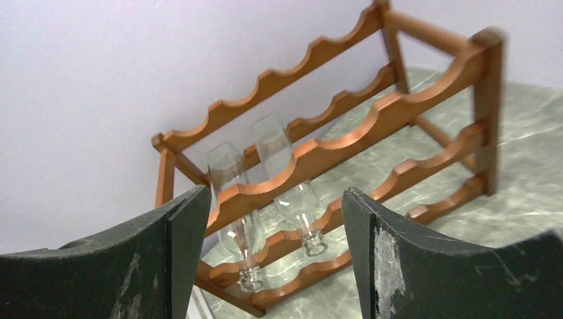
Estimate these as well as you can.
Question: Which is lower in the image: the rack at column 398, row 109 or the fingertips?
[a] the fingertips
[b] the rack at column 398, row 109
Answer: [a]

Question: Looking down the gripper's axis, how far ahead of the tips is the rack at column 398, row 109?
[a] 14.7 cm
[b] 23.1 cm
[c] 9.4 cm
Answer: [a]

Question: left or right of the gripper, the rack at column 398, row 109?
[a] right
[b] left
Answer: [a]

